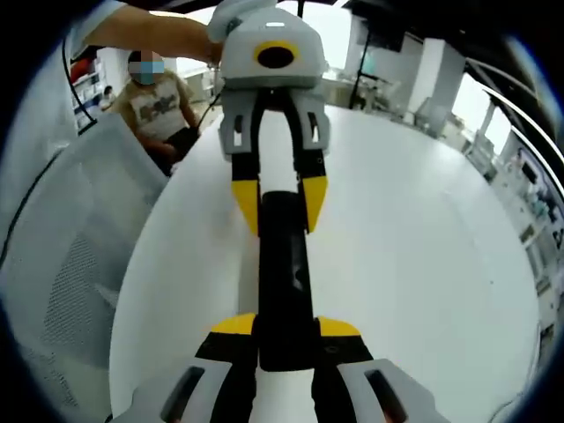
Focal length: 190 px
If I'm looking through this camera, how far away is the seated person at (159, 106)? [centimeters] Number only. 69.3
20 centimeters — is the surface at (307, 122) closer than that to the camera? yes
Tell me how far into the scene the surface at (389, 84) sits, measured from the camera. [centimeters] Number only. 140.1
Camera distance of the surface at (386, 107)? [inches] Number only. 66.7
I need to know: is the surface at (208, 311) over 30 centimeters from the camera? no
